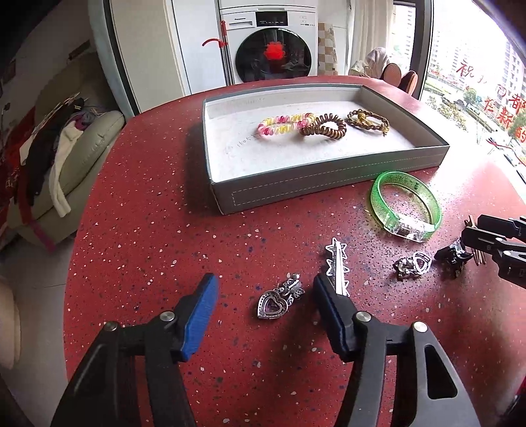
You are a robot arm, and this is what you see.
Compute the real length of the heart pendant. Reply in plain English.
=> Around 3.3 centimetres, longest side.
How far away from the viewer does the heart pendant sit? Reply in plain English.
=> It's about 11.6 centimetres away.
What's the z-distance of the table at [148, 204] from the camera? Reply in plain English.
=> It's 18.4 centimetres away.
